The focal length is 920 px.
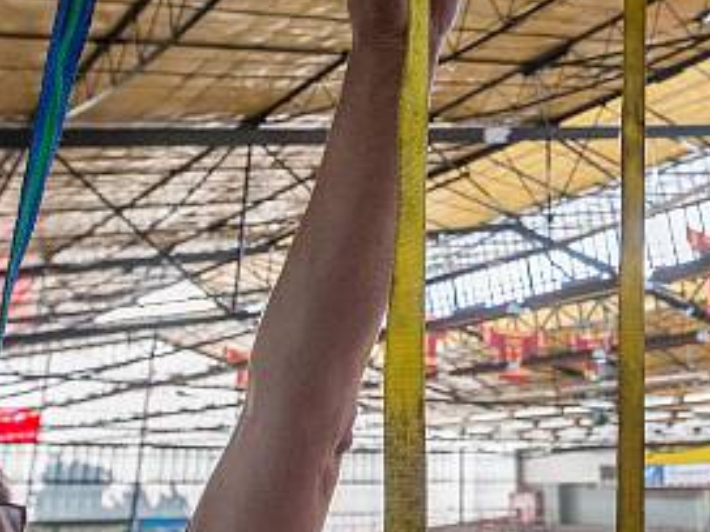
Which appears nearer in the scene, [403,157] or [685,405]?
[403,157]

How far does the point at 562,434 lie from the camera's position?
4446cm

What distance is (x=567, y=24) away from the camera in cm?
1144

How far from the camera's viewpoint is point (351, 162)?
4.40ft

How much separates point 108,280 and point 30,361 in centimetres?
1086

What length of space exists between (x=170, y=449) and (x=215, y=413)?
5.89m

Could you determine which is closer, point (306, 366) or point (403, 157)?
point (403, 157)

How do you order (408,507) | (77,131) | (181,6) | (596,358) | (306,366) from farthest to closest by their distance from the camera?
(596,358) → (77,131) → (181,6) → (306,366) → (408,507)

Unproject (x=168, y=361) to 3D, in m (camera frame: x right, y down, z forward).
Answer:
(-6.07, 3.02, 34.23)

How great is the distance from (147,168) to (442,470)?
1409 inches

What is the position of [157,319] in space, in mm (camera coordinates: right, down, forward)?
(-4666, 1153, 24670)

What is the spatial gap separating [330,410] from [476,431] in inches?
1788

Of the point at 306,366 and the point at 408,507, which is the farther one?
the point at 306,366

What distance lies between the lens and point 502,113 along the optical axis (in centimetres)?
1469

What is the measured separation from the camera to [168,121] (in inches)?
547

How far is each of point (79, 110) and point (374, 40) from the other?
11484 mm

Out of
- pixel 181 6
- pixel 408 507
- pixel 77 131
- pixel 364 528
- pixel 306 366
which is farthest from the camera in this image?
pixel 364 528

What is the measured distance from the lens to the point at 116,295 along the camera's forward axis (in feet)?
82.4

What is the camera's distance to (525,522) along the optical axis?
149ft

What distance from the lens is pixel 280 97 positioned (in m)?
13.3

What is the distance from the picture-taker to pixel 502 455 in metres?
49.7

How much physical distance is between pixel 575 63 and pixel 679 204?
389 inches

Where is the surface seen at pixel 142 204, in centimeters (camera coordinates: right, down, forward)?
(-368, -122, 1758)
